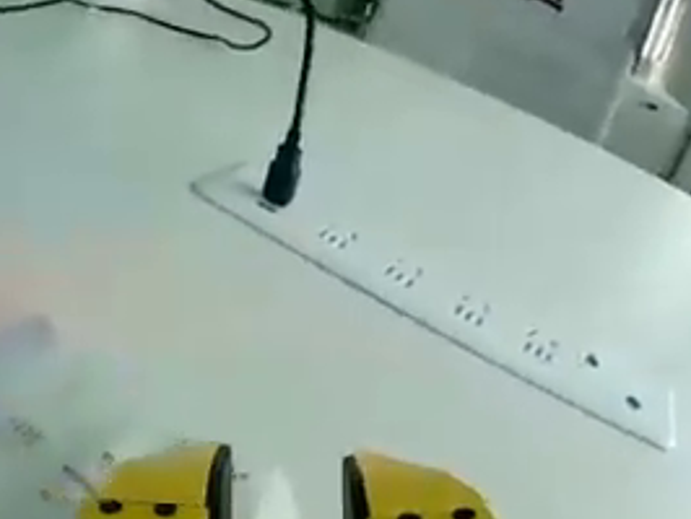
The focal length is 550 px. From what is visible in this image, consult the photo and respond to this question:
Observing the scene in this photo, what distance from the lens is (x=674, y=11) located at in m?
4.15

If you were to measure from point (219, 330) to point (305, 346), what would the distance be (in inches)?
1.39

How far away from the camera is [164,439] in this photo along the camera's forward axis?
0.16 meters

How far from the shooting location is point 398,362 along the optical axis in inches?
9.15

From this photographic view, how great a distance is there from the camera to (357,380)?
21.6 centimetres

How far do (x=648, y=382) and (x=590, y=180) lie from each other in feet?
1.13

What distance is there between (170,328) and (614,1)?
516.4 centimetres

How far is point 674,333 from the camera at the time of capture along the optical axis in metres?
0.33

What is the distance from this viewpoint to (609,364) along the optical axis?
275 mm

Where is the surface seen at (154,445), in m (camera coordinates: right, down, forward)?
(-0.059, 0.060, 0.161)

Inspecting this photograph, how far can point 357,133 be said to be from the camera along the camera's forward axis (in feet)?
1.49

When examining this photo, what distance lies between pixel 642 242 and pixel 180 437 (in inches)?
17.17

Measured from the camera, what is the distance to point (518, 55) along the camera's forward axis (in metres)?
0.82

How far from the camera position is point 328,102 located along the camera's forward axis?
50.0cm

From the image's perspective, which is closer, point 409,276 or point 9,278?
point 9,278

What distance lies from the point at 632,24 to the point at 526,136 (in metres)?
4.69

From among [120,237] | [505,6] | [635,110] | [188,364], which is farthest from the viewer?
[635,110]

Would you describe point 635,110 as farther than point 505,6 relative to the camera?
Yes

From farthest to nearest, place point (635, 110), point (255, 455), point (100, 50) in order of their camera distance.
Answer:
point (635, 110)
point (100, 50)
point (255, 455)

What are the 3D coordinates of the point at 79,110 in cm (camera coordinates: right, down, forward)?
(-18.2, -9.9, 33.5)

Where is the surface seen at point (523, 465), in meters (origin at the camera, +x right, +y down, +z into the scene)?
(0.070, 0.083, 0.200)

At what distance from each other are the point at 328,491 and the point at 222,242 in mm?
140

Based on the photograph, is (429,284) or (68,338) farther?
(429,284)
